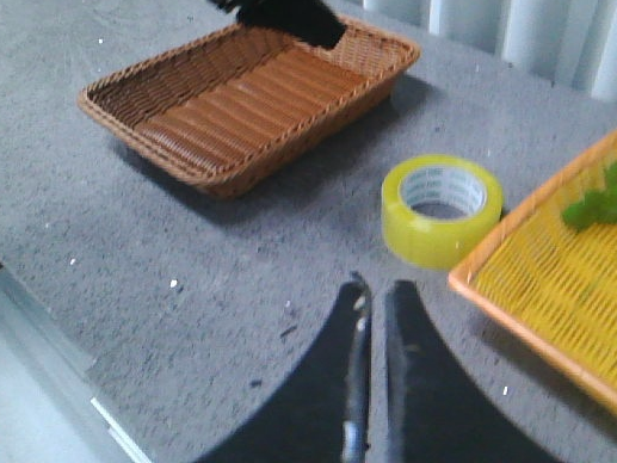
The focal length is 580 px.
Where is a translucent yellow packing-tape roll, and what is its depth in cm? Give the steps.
Position in the image: (425, 241)
Edge pixels: (382, 211), (500, 211)
Size in the image = 500 - 382 = 118 px
True size ≈ 10.5 cm
Depth = focal length * true size / size in the image = 580 * 10.5 / 118 = 51.6 cm
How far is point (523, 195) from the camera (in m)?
0.601
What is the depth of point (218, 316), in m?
0.485
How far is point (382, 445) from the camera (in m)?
0.102
